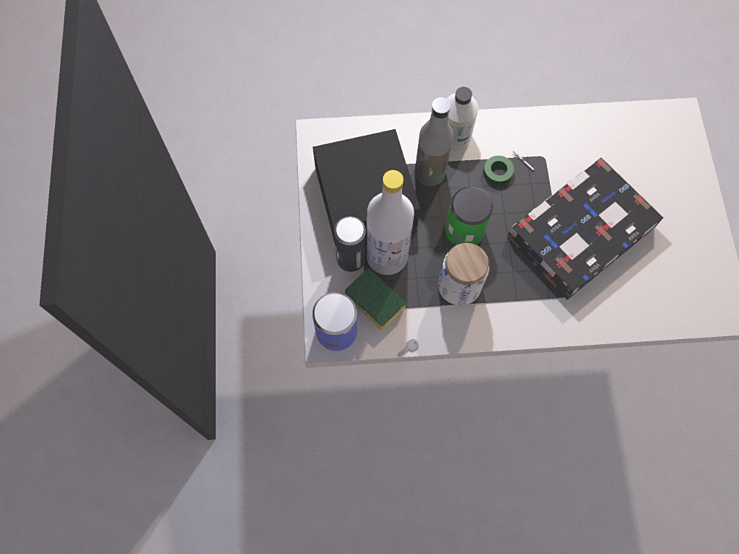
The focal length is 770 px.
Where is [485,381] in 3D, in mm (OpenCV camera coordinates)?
(306, 277, 2021)

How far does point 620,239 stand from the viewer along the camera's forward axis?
1.38m

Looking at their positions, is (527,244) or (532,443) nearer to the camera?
(527,244)

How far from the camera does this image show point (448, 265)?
4.215 ft

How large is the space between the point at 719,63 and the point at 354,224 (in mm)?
1663

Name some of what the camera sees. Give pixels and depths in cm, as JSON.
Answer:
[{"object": "bottle", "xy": [462, 117], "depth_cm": 139.7}]

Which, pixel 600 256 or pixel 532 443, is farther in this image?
pixel 532 443

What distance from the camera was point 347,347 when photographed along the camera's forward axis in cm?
134.9

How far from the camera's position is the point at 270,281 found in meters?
2.12

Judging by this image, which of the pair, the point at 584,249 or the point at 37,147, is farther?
the point at 37,147

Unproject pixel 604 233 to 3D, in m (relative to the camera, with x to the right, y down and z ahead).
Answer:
(0.425, -0.079, 1.385)

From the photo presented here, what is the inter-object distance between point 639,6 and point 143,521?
212.7cm

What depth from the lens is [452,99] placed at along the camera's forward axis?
139.5cm

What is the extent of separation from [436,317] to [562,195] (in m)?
0.33

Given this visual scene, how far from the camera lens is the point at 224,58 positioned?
2374 millimetres

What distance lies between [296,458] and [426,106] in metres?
1.11

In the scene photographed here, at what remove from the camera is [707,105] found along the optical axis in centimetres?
232.7

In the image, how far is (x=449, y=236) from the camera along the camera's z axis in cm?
141.4
